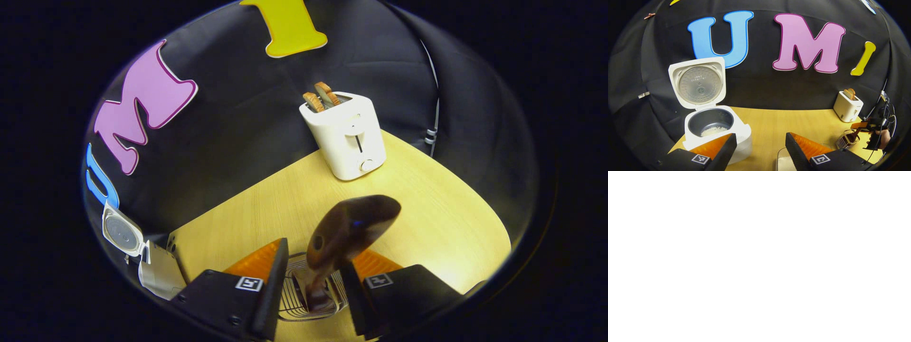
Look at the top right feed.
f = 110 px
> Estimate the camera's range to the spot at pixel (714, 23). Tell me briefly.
Maybe 361 millimetres.
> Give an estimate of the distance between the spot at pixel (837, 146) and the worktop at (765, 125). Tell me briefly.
~427 millimetres
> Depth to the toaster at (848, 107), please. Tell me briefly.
Estimated at 445 millimetres.
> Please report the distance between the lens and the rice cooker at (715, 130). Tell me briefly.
Somewhere near 441 millimetres.
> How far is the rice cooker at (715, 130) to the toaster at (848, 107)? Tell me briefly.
~761 millimetres
